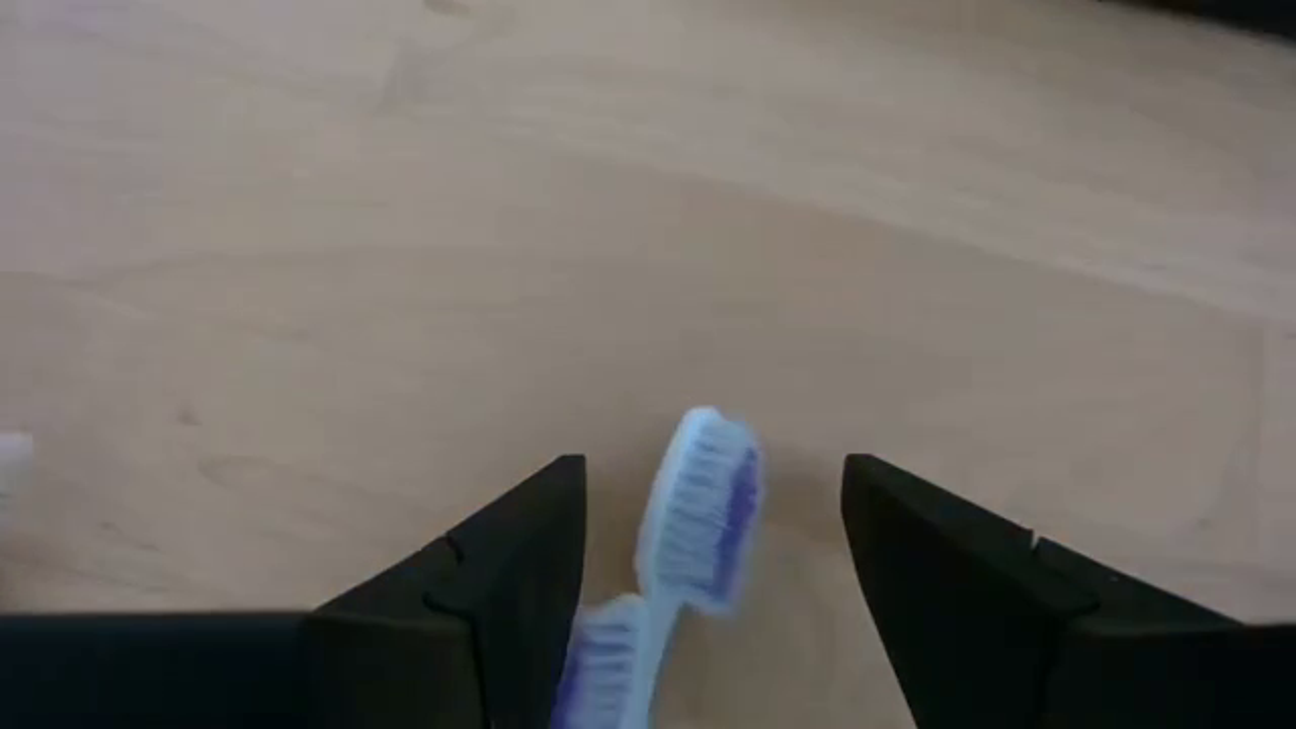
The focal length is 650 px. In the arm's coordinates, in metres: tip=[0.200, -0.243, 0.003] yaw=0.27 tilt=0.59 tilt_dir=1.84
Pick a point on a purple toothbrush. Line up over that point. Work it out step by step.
Purple toothbrush: pixel (699, 503)
Going straight down, the gripper lands at: (716, 477)
Error right in the picture ≈ -0.004 m
Error up in the picture ≈ -0.005 m
Picture right, in the arm's axes = (cos(yaw), sin(yaw)) = (cos(0.27), sin(0.27)) = (0.964, 0.267)
Picture up, in the arm's axes = (-sin(yaw), cos(yaw)) = (-0.267, 0.964)
Move = error right × picture right + error up × picture up = -0.004 × (0.964, 0.267) + (-0.005) × (-0.267, 0.964) = (-0.003, -0.006) m
New position = tip + move = (0.200, -0.243) + (-0.003, -0.006) = (0.197, -0.249) m
Length of the move = √((-0.003)² + (-0.006)²) = 0.007 m
Lined up already (within 0.02 m)? 0.007 < 0.02, so yes
